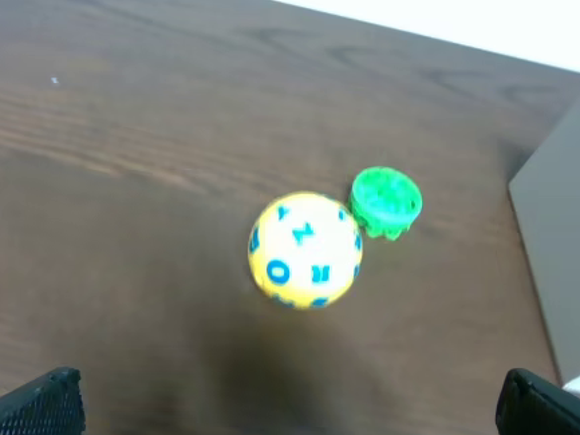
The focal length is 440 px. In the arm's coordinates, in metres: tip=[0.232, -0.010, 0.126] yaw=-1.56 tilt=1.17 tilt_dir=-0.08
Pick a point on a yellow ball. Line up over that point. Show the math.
Yellow ball: pixel (303, 250)
Where the gripper would land: below the image
Gap right in the image ≈ 0.026 m
Gap up in the image ≈ 0.103 m
Image right, in the arm's axes = (cos(yaw), sin(yaw)) = (cos(-1.56), sin(-1.56)) = (0.011, -1.000)
Image up, in the arm's axes = (-sin(yaw), cos(yaw)) = (1.000, 0.011)
Move = gap right * image right + gap up * image up = 0.026 * (0.011, -1.000) + 0.103 * (1.000, 0.011) = (0.103, -0.025) m
New position = tip + move = (0.232, -0.010) + (0.103, -0.025) = (0.335, -0.035) m
Length of the move = sqrt(0.103^2 + (-0.025)^2) = 0.106 m
Lined up already (within 0.02 m)? 0.106 >= 0.02, so no
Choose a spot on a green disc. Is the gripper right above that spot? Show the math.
Green disc: pixel (386, 200)
Where the gripper would land: below the image
Gap right in the image ≈ 0.096 m
Gap up in the image ≈ 0.185 m
Image right, in the arm's axes = (cos(yaw), sin(yaw)) = (cos(-1.56), sin(-1.56)) = (0.011, -1.000)
Image up, in the arm's axes = (-sin(yaw), cos(yaw)) = (1.000, 0.011)
Move = gap right * image right + gap up * image up = 0.096 * (0.011, -1.000) + 0.185 * (1.000, 0.011) = (0.186, -0.094) m
New position = tip + move = (0.232, -0.010) + (0.186, -0.094) = (0.418, -0.104) m
Length of the move = sqrt(0.186^2 + (-0.094)^2) = 0.208 m
Lined up (within 0.02 m)? 0.208 >= 0.02, so no
